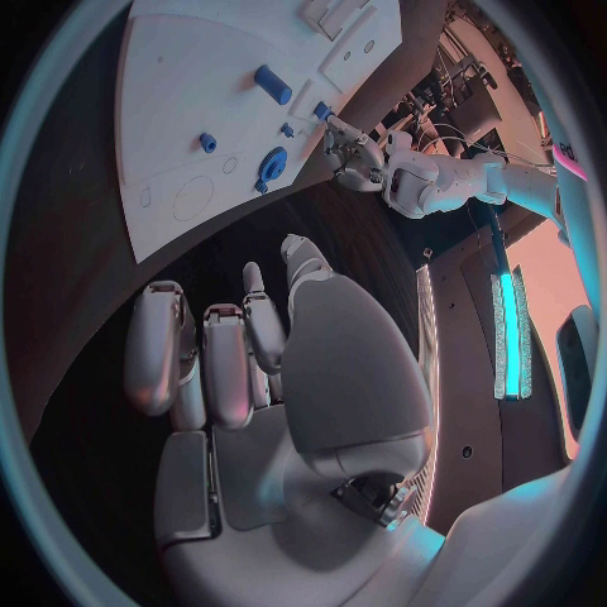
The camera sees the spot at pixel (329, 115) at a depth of 9.1 inches.
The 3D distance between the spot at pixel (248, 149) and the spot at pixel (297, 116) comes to 3.6 inches.
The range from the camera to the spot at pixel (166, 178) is 5.1 inches.
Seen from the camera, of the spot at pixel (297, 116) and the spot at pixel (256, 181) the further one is the spot at pixel (256, 181).
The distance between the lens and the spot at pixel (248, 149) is 7.9 inches.
